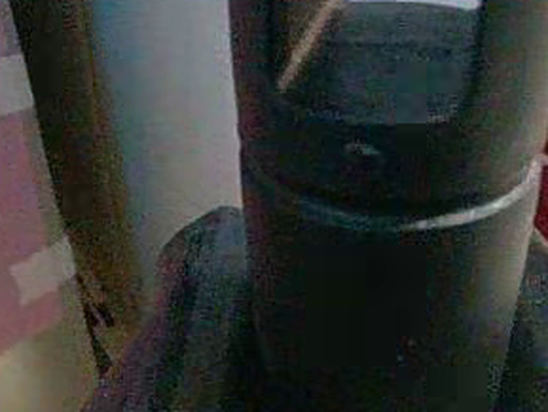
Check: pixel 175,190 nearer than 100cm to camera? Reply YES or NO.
YES.
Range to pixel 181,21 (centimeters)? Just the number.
46.2
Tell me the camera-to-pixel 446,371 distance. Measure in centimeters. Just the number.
6.0
